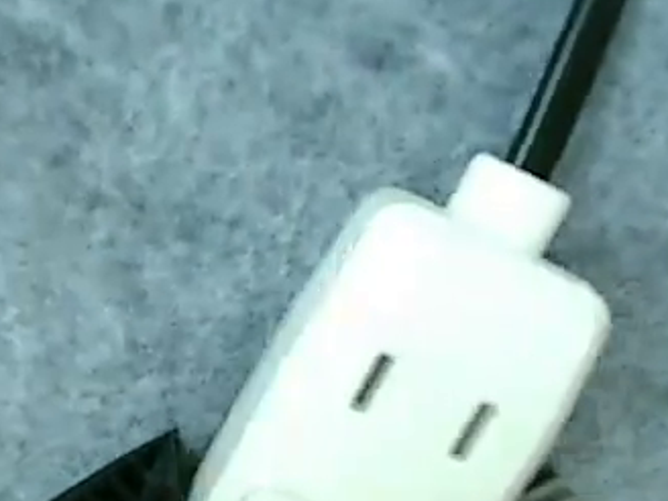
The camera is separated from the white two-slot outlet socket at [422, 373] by 9.8 centimetres.
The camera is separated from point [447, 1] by 9.9 centimetres.
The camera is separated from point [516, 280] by 9.7 centimetres.
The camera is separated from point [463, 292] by 9.7 centimetres.
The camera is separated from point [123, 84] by 9.4 centimetres.
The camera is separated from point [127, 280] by 10.3 centimetres.
